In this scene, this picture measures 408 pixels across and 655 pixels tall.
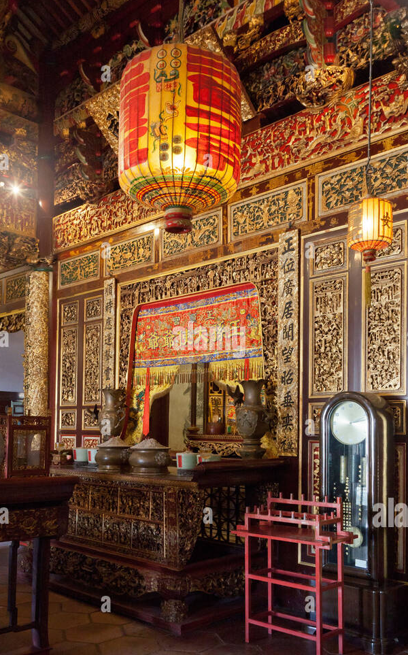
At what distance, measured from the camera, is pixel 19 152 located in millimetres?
6666

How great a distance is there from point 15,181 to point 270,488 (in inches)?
180

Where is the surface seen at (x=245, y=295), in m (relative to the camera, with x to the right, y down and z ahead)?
(0.34, -0.26, 4.77)

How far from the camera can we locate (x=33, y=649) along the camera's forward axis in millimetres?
2851

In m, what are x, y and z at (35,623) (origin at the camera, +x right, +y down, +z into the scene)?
(-0.86, 1.52, 2.87)

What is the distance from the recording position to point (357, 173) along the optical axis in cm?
414

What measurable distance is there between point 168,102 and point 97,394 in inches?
167

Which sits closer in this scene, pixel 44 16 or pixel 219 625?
pixel 219 625

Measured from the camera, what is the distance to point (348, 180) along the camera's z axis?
13.7 ft

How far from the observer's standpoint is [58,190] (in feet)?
22.5

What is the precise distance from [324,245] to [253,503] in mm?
1969

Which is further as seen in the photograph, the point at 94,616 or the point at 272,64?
the point at 272,64

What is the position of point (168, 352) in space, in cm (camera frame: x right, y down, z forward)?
(-33, 24, 540)

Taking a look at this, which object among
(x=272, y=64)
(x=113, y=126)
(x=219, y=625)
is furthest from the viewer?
(x=113, y=126)

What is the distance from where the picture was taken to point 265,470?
159 inches

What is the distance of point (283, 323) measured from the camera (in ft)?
14.4

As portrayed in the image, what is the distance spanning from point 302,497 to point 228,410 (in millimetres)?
1230

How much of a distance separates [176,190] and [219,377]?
2790 millimetres

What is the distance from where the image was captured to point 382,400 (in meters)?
3.53

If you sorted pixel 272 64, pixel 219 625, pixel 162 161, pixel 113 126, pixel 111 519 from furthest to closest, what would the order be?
pixel 113 126 > pixel 272 64 > pixel 111 519 > pixel 219 625 > pixel 162 161

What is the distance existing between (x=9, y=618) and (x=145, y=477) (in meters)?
1.14

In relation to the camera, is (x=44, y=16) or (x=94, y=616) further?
(x=44, y=16)

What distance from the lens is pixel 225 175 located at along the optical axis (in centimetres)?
249
